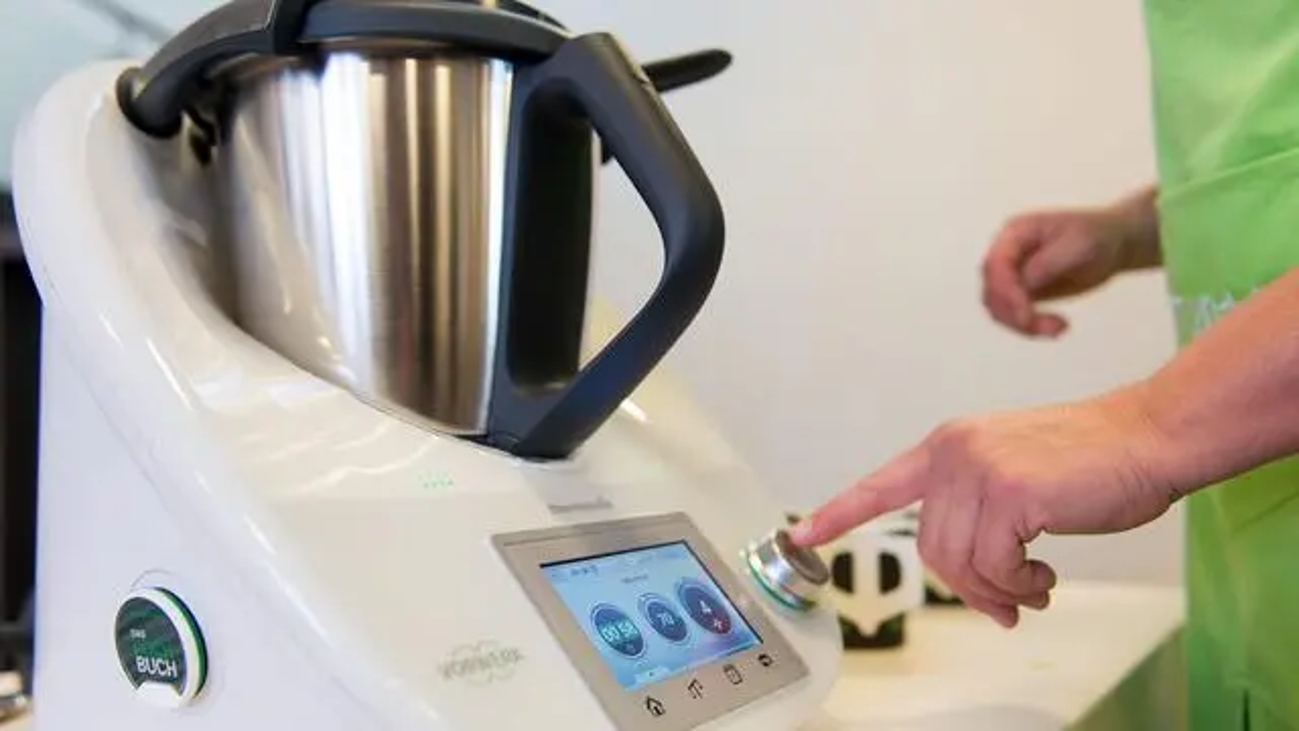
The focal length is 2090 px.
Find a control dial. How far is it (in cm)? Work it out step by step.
Pixel: (788, 571)
Opposite edges: (751, 545), (818, 595)
Span in the image = sqrt((818 - 751)^2 + (595 - 545)^2) = 84 px
Real span ≈ 4.0 cm
Distance = focal length * real span / span in the image = 2090 * 4.0 / 84 = 99.5 cm
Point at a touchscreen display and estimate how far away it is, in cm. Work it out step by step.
Pixel: (650, 612)
Opposite edges: (547, 575), (760, 642)
Span in the image = sqrt((760 - 547)^2 + (642 - 575)^2) = 223 px
Real span ≈ 9.5 cm
Distance = focal length * real span / span in the image = 2090 * 9.5 / 223 = 89.0 cm
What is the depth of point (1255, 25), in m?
1.070
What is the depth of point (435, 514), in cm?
83.6
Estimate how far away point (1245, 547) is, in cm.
106.8
